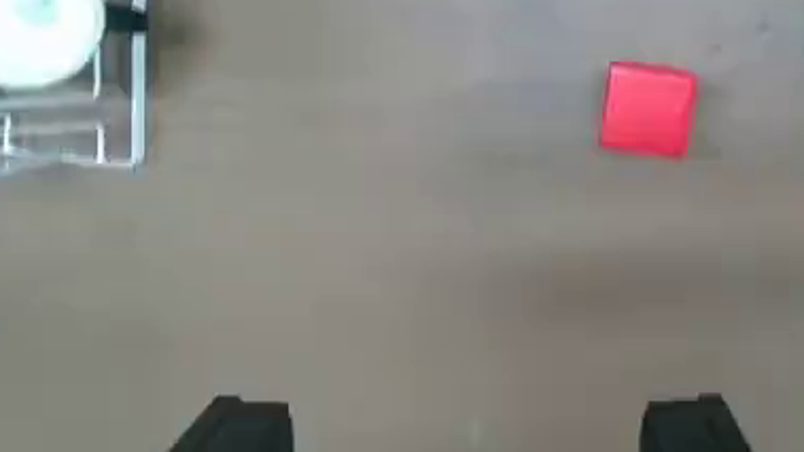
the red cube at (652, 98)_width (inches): 2.0
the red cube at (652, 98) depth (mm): 478
